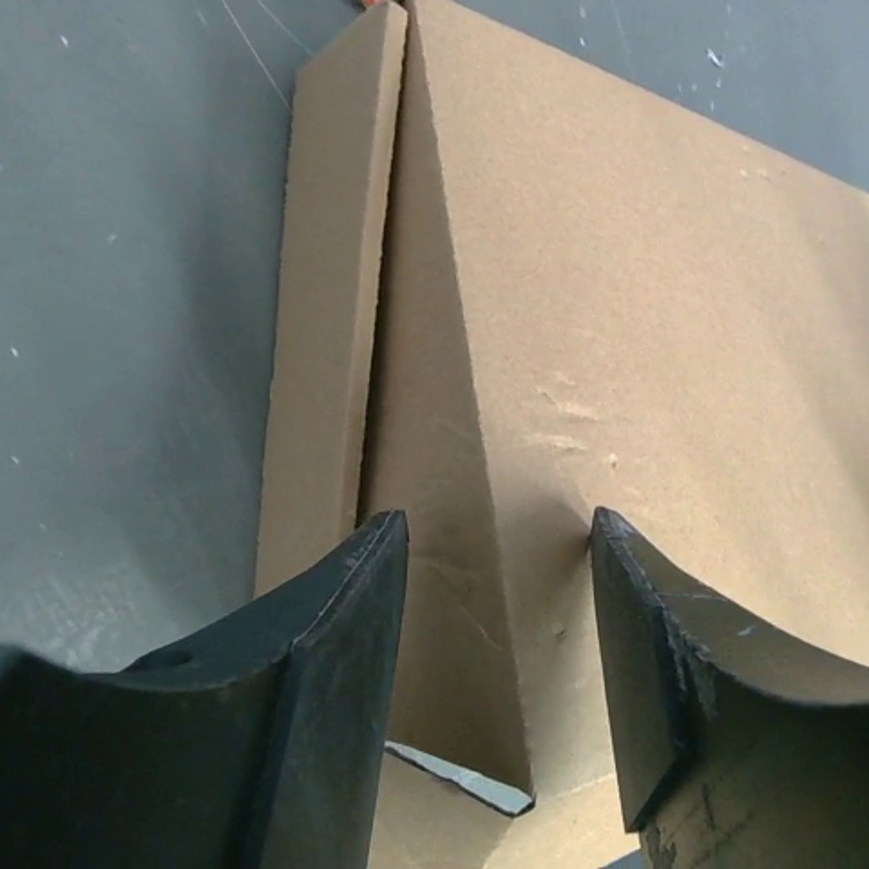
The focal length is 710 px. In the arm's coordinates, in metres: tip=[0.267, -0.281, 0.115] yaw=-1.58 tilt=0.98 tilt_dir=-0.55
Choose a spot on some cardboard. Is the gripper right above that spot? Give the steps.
Cardboard: at (346, 95)
Going straight down, the gripper lands at: (495, 526)
Error right in the image ≈ -0.008 m
Error up in the image ≈ 0.104 m
Image right, in the arm's axes = (cos(yaw), sin(yaw)) = (cos(-1.58), sin(-1.58)) = (-0.009, -1.000)
Image up, in the arm's axes = (-sin(yaw), cos(yaw)) = (1.000, -0.009)
Move = error right * image right + error up * image up = -0.008 * (-0.009, -1.000) + 0.104 * (1.000, -0.009) = (0.104, 0.007) m
New position = tip + move = (0.267, -0.281) + (0.104, 0.007) = (0.371, -0.274) m
Length of the move = sqrt(0.104^2 + 0.007^2) = 0.104 m
Lined up (within 0.02 m)? 0.104 >= 0.02, so no
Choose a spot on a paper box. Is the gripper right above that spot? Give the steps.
Paper box: at (649, 317)
Going straight down, the gripper lands at: (495, 526)
Error right in the image ≈ 0.056 m
Error up in the image ≈ 0.047 m
Image right, in the arm's axes = (cos(yaw), sin(yaw)) = (cos(-1.58), sin(-1.58)) = (-0.009, -1.000)
Image up, in the arm's axes = (-sin(yaw), cos(yaw)) = (1.000, -0.009)
Move = error right * image right + error up * image up = 0.056 * (-0.009, -1.000) + 0.047 * (1.000, -0.009) = (0.046, -0.056) m
New position = tip + move = (0.267, -0.281) + (0.046, -0.056) = (0.313, -0.337) m
Length of the move = sqrt(0.046^2 + (-0.056)^2) = 0.072 m
Lined up (within 0.02 m)? 0.072 >= 0.02, so no
